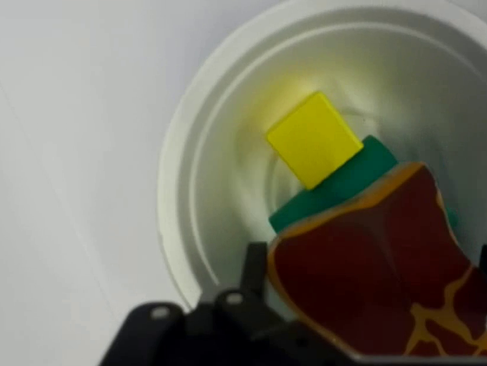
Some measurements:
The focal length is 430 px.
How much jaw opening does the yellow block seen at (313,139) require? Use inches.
About 1.2 inches.
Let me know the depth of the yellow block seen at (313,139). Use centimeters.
About 18.9 centimeters.
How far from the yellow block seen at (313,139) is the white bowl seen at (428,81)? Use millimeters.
About 54 millimeters.
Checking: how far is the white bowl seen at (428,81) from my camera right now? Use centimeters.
About 18.4 centimeters.
